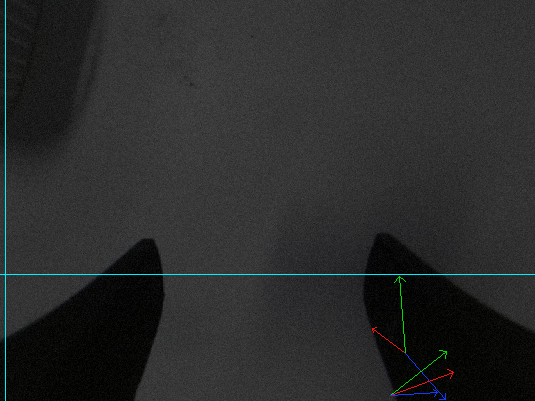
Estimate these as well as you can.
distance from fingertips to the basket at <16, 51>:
20.6cm.
